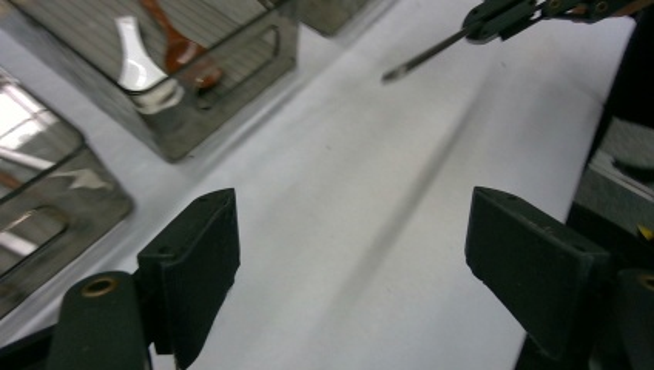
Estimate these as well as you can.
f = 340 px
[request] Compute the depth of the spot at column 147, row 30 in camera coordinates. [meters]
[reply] 0.309
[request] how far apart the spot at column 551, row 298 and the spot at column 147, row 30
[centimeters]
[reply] 36.2
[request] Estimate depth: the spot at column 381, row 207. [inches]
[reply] 10.0
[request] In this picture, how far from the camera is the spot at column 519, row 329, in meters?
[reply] 0.224
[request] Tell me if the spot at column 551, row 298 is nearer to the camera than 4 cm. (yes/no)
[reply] no
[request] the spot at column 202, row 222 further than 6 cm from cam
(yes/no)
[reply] yes
